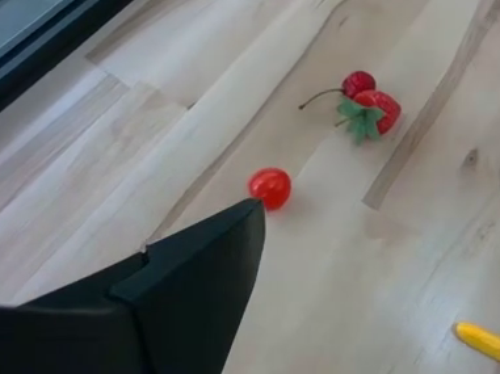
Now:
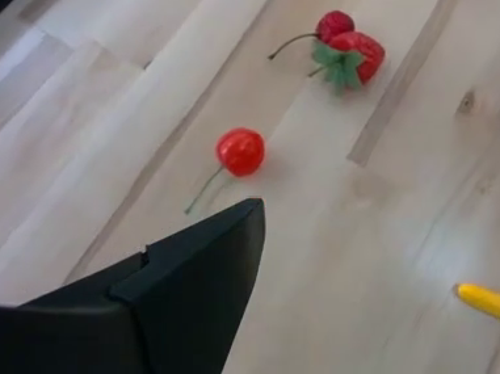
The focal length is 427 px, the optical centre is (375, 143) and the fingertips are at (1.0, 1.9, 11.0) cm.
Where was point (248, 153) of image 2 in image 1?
[276, 190]
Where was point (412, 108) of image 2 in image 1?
[422, 160]
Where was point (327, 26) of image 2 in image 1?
[352, 84]
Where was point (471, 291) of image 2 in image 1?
[469, 331]
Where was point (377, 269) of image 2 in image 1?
[382, 305]
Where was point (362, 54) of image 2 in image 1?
[382, 110]
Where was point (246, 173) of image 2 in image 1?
[273, 208]
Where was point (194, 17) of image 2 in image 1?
[236, 68]
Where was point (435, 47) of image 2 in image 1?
[444, 108]
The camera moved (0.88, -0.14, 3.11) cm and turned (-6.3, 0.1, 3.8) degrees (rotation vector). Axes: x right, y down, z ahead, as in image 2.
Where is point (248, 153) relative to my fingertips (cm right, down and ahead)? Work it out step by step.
Match in image 1: (276, 190)
Lens distortion: small
Without the rotation = (276, 190) rotated by (6.3, -0.1, -3.8) degrees = (278, 149)
Shift in x = 278 - 248 = 30 px
Pixels from centre = 278 - 375 = -97 px
Depth = (focal length * move right - pixels from centre * move ahead) / shift = (427 * 0.88 - (-97) * 3.11) / 30 = (375.76 - (-301.67)) / 30 = 677.43 / 30 = 22.6 cm
Right of the camera = (x - centre x) * depth / focal length = (248 - 375) * 22.6 / 427 = -6.7 cm
Down from the camera = (y - centre y) * depth / focal length = (153 - 143) * 22.6 / 427 = 0.5 cm
Offset = (right, down, depth) - fingertips = (-6.7, 0.5, 22.6) - (1.0, 1.9, 11.0) = (-7.7, -1.4, 11.6) cm
Between the fingers? no
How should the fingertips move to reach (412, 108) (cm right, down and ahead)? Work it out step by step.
Match in image 1: (422, 160)
Lens distortion: small, but the shift is too small to rely on once the turn is undone
Estimated depth ~ 25.7 cm
Right of the camera = (x - centre x) * depth / focal length = (412 - 375) * 25.7 / 427 = 2.2 cm
Down from the camera = (y - centre y) * depth / focal length = (108 - 143) * 25.7 / 427 = -2.1 cm
Offset = (right, down, depth) - fingertips = (2.2, -2.1, 25.7) - (1.0, 1.9, 11.0) = (1.2, -4.0, 14.7) cm
Between the fingers? no
